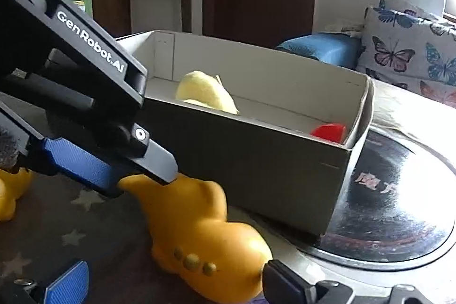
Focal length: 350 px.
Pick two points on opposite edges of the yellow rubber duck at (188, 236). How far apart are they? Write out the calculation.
Physical span ≈ 5.0 cm
Edge pixels: (157, 263), (226, 206)
Span in the image = √((226 - 157)² + (263 - 206)²) = 89 px
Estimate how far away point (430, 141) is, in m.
0.351
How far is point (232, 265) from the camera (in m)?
0.160
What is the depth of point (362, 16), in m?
1.630
